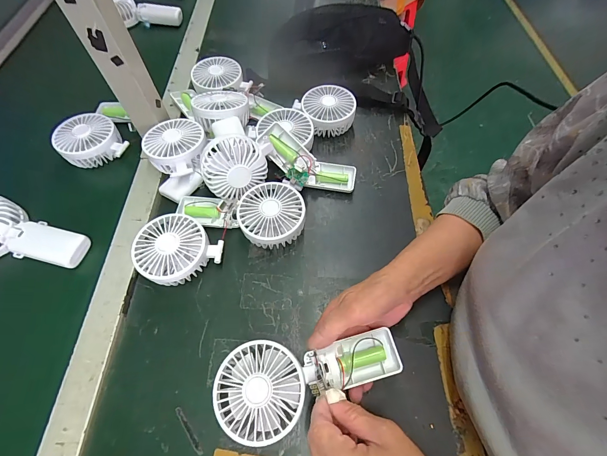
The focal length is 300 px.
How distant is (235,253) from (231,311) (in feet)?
0.25

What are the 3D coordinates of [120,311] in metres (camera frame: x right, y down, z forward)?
(-0.220, 0.101, 0.360)

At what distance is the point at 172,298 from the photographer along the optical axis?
14.62 inches

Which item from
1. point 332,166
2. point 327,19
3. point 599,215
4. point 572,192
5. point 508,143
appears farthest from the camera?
point 508,143

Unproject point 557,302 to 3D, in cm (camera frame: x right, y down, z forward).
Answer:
(18.6, 5.5, 21.8)

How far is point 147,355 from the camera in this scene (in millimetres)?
340

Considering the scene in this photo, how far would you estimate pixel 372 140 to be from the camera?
19.30 inches

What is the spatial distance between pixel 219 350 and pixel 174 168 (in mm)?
253

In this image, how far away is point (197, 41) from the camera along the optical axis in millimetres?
621

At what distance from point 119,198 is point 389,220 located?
0.43 metres

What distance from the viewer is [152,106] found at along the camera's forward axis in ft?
1.40

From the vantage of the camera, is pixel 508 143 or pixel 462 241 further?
pixel 508 143

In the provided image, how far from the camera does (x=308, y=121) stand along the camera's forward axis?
1.501 ft

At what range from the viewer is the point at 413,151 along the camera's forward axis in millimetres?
475

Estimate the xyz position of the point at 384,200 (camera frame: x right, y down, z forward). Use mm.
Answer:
(119, -41, 435)

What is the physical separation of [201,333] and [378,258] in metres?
0.24

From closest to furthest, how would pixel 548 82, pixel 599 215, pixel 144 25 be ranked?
1. pixel 599 215
2. pixel 144 25
3. pixel 548 82

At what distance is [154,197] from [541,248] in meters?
0.46

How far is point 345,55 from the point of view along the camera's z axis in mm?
546

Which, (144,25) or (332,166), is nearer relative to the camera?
(332,166)

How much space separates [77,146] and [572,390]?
61.4 centimetres

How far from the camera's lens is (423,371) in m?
0.33

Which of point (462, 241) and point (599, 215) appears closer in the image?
point (599, 215)
